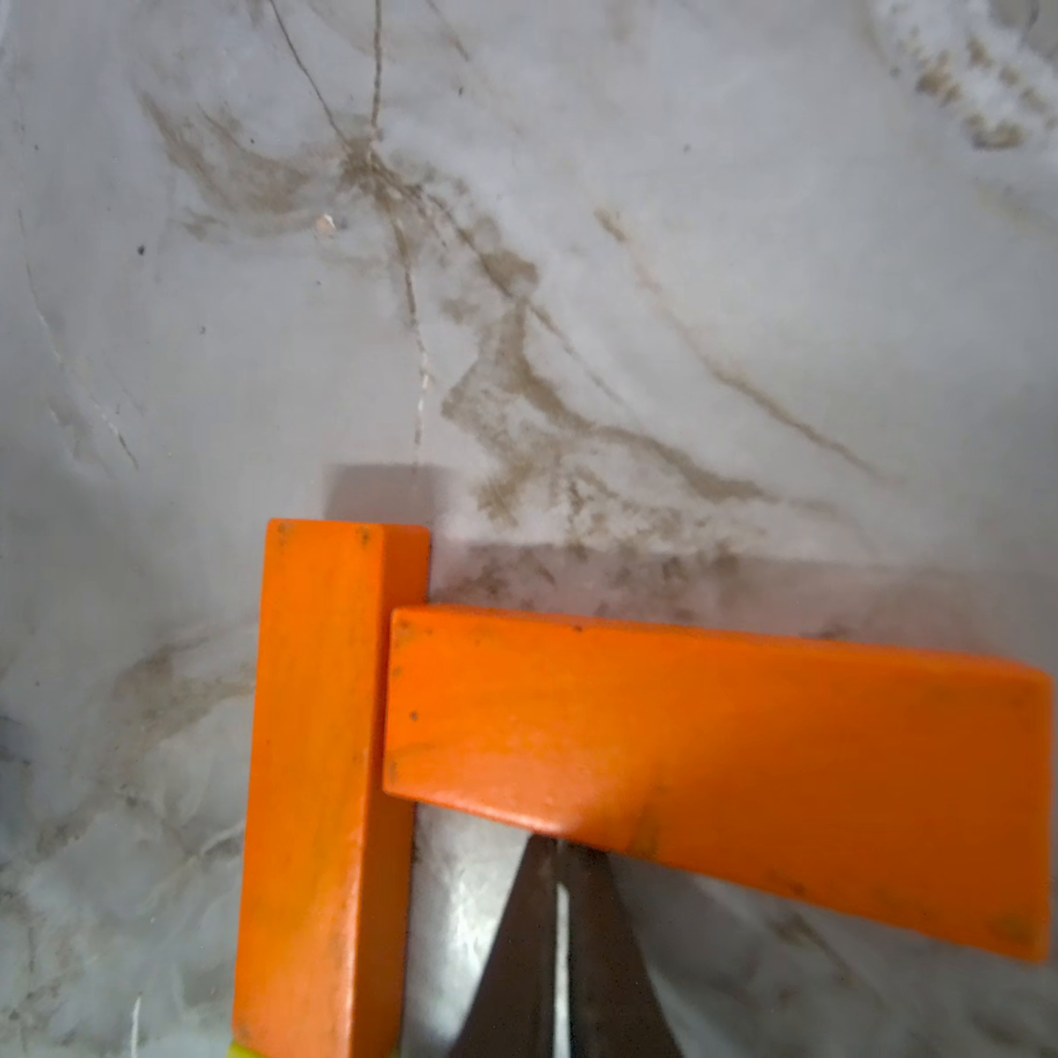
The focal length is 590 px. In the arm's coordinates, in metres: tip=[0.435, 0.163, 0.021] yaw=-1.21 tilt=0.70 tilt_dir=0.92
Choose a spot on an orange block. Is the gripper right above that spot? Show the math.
Orange block: at (720, 778)
Spot straight below the gripper: (568, 863)
Error right in the picture ≈ 0.026 m
Error up in the picture ≈ 0.018 m
Picture right, in the arm's axes = (cos(yaw), sin(yaw)) = (cos(-1.21), sin(-1.21)) = (0.353, -0.936)
Picture up, in the arm's axes = (-sin(yaw), cos(yaw)) = (0.936, 0.353)
Move = error right * picture right + error up * picture up = 0.026 * (0.353, -0.936) + 0.018 * (0.936, 0.353) = (0.026, -0.018) m
Target = tip + move = (0.435, 0.163) + (0.026, -0.018) = (0.461, 0.145) m
Length of the move = sqrt(0.026^2 + (-0.018)^2) = 0.032 m
Lined up (within 0.02 m)? 0.032 >= 0.02, so no
